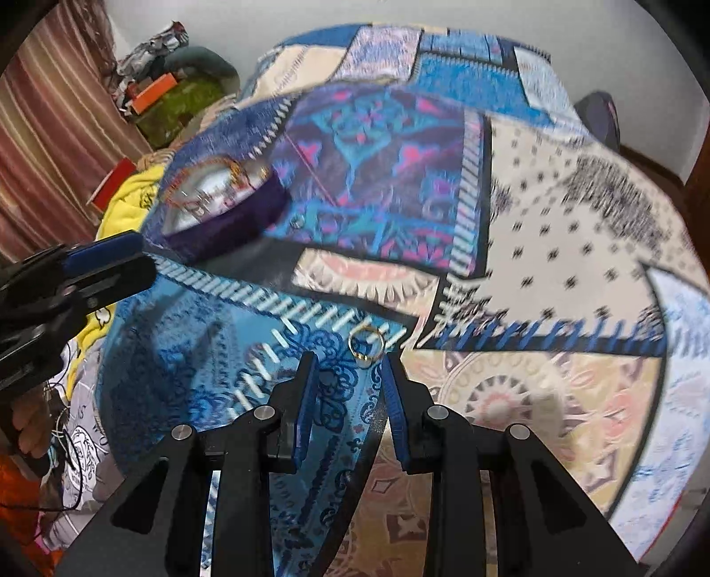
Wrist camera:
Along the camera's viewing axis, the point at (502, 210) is 6.4 in out.
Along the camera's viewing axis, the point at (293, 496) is 3.9 in out.
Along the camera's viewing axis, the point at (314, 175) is 8.2 in out.
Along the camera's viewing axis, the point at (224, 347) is 5.8 in out.
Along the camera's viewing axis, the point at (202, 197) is 7.7 in out.
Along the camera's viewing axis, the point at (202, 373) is 5.5 in out.
